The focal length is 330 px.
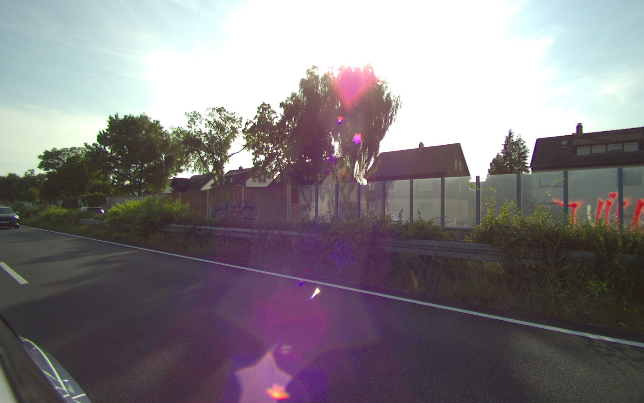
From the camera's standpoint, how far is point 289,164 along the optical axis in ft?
103

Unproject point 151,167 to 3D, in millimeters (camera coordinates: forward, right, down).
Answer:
(56740, -28056, -5444)

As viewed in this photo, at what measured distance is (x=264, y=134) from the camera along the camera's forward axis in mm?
30810

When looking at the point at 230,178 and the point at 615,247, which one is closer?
the point at 615,247

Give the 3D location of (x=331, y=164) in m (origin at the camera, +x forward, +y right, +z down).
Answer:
(29.55, 1.30, -3.08)

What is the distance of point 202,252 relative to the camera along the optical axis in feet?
35.0

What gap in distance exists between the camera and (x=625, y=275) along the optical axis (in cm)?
478

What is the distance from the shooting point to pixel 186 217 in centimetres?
1333

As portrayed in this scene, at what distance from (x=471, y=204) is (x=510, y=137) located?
14739mm

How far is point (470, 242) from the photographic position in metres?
6.94

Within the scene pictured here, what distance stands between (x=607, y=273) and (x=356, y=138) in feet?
71.6

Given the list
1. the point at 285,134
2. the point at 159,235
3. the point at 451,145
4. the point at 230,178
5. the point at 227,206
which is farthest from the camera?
the point at 230,178

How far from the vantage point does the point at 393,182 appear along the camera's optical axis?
44.8 meters

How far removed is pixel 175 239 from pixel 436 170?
1372 inches

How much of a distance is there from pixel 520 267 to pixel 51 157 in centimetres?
9545

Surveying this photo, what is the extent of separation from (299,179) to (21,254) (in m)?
21.8

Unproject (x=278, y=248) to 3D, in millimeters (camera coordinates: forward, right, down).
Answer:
(9386, -1085, 1313)

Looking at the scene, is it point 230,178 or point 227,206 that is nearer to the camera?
point 227,206

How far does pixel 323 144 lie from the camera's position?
95.2ft

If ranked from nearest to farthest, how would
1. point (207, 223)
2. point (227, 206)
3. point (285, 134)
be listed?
point (207, 223) → point (285, 134) → point (227, 206)

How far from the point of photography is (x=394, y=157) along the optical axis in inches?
1895

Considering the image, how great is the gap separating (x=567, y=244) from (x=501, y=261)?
1.01 m

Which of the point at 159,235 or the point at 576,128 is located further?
the point at 576,128
